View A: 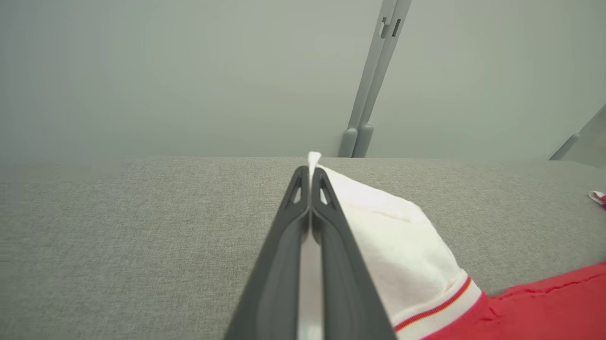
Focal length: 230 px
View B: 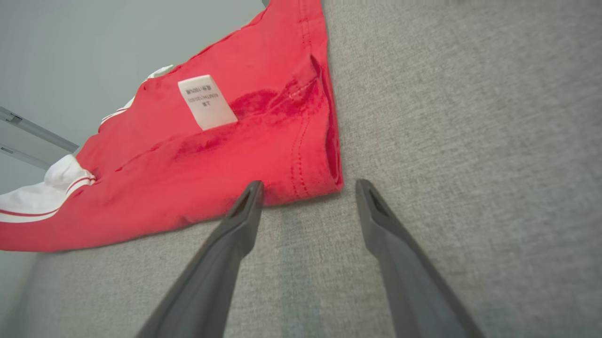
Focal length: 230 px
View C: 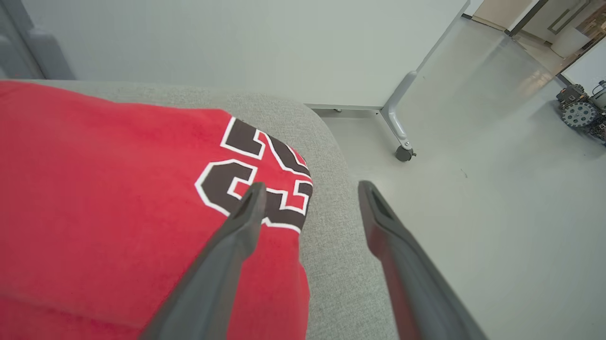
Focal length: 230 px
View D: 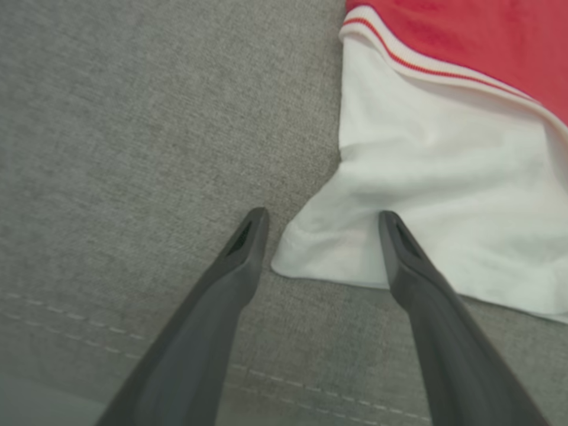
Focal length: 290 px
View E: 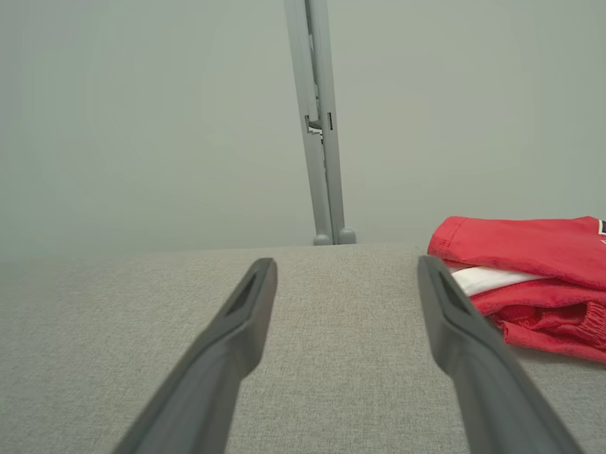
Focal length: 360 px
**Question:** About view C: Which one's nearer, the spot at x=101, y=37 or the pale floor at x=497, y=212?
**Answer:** spot at x=101, y=37

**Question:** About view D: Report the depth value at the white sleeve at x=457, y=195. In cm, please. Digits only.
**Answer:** 9.9

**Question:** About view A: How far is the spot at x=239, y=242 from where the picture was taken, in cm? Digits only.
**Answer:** 18.0

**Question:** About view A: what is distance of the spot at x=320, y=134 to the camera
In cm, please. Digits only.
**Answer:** 58.7

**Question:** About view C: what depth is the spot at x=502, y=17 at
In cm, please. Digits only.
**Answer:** 284.5

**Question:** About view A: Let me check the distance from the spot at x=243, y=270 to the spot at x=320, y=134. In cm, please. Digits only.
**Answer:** 45.7

